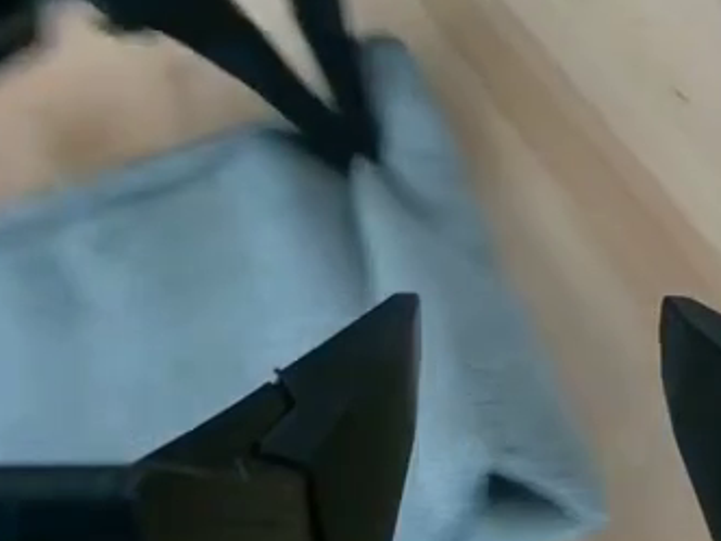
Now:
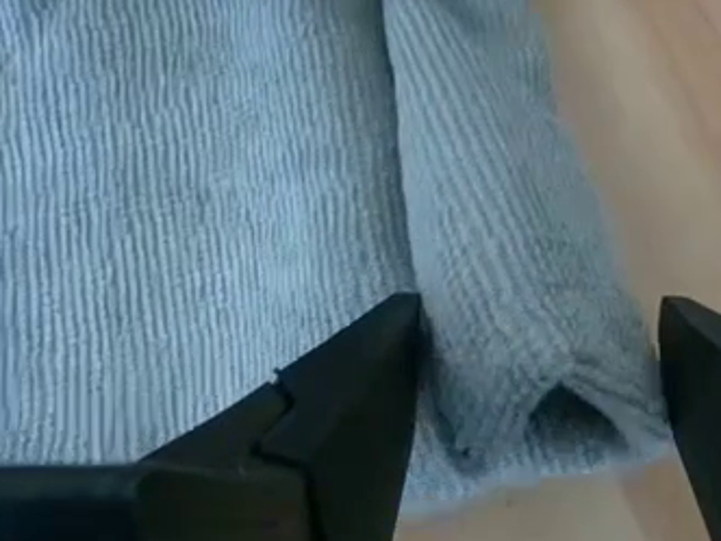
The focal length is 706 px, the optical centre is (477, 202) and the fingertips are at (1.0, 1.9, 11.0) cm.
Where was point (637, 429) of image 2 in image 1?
[574, 501]
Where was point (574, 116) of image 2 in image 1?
[518, 269]
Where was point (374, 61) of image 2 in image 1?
[357, 255]
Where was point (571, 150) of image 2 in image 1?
[510, 297]
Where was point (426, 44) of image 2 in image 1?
[392, 241]
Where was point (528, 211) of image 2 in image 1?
[466, 353]
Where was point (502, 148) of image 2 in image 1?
[453, 307]
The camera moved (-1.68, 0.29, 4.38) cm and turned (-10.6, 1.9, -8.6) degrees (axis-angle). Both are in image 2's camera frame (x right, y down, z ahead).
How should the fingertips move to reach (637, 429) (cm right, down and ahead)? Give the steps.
Match in image 1: (574, 501)
Lens distortion: small
With the camera's turn undone = (574, 501) rotated by (10.6, -1.9, 8.6) degrees = (512, 365)
Disparity in x = 512 - 637 = -125 px
Pixels from centre = 512 - 477 = 35 px
Depth = (focal length × move right - pixels from centre × move ahead) / disparity = (706 × (-1.68) - 35 × 4.38) / (-125) = (-1186.08 - 153.3) / (-125) = -1339.38 / (-125) = 10.7 cm
Right of the camera = (x - centre x) × depth / focal length = (637 - 477) × 10.7 / 706 = 2.4 cm
Down from the camera = (y - centre y) × depth / focal length = (429 - 202) × 10.7 / 706 = 3.4 cm
Offset = (right, down, depth) - fingertips = (2.4, 3.4, 10.7) - (1.0, 1.9, 11.0) = (1.4, 1.5, -0.3) cm
Between the fingers? maybe
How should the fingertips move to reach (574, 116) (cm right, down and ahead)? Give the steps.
Match in image 1: (518, 269)
Lens distortion: small
With the camera's turn undone = (518, 269) rotated by (10.6, -1.9, 8.6) degrees = (494, 142)
Disparity in x = 494 - 574 = -80 px
Pixels from centre = 494 - 477 = 17 px
Depth = (focal length × move right - pixels from centre × move ahead) / disparity = (706 × (-1.68) - 17 × 4.38) / (-80) = (-1186.08 - 74.46) / (-80) = -1260.54 / (-80) = 15.8 cm
Right of the camera = (x - centre x) × depth / focal length = (574 - 477) × 15.8 / 706 = 2.2 cm
Down from the camera = (y - centre y) × depth / focal length = (116 - 202) × 15.8 / 706 = -1.9 cm
Offset = (right, down, depth) - fingertips = (2.2, -1.9, 15.8) - (1.0, 1.9, 11.0) = (1.2, -3.8, 4.8) cm
Between the fingers? no
